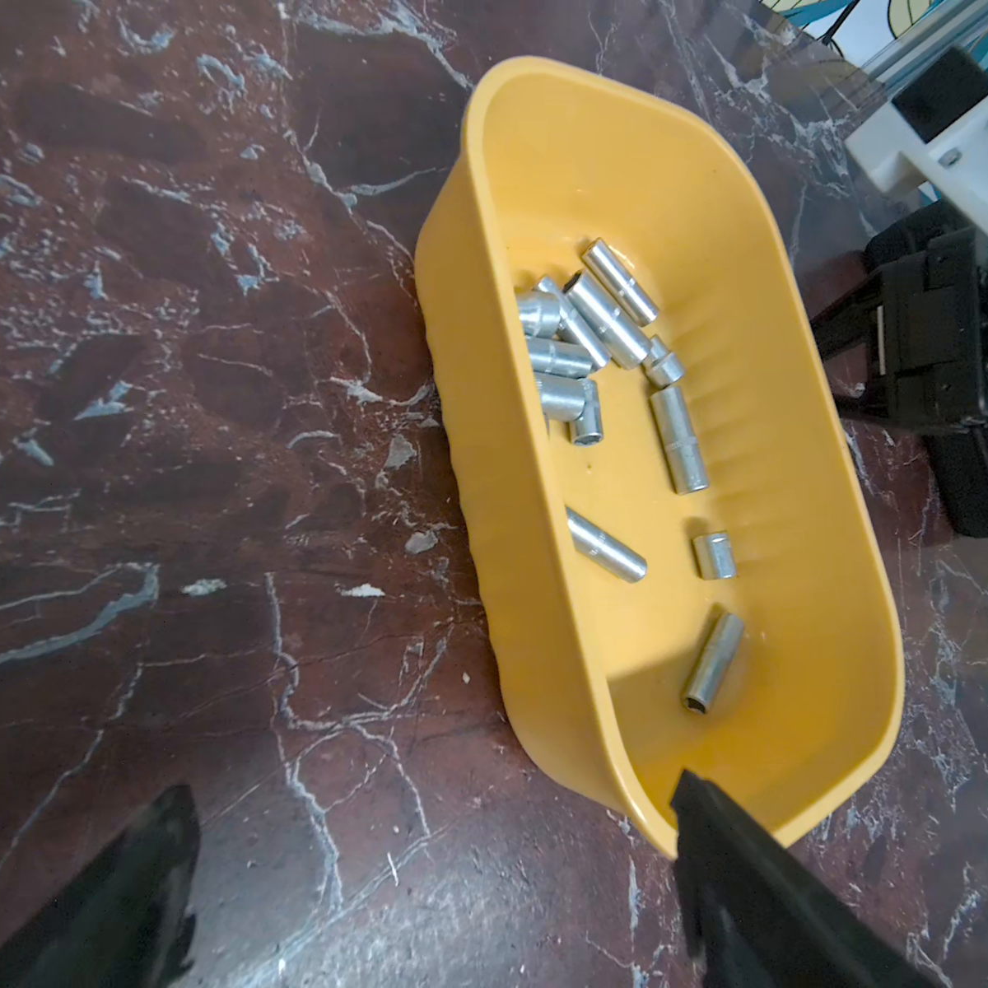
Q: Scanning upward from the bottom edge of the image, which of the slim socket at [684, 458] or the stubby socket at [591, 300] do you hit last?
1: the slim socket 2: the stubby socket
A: 2
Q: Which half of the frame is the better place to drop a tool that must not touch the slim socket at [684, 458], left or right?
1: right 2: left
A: 2
